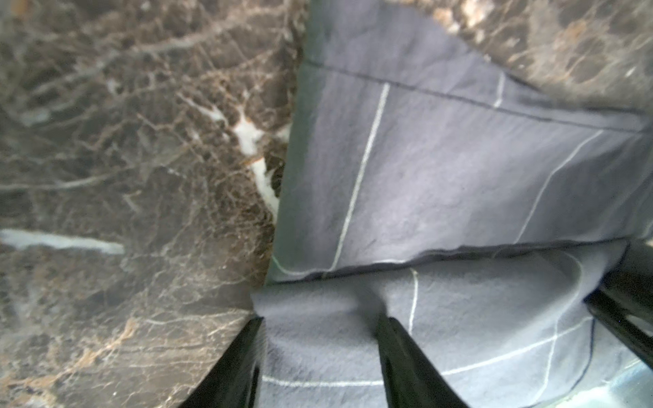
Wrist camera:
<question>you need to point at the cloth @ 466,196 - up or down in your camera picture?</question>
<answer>Up</answer>
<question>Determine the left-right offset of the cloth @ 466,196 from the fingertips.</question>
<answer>2.2 inches to the right</answer>
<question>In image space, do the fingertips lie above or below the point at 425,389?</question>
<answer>Above</answer>
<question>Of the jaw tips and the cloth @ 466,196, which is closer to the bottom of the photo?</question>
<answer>The jaw tips</answer>
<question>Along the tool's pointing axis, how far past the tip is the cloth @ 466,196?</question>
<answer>0.7 inches</answer>
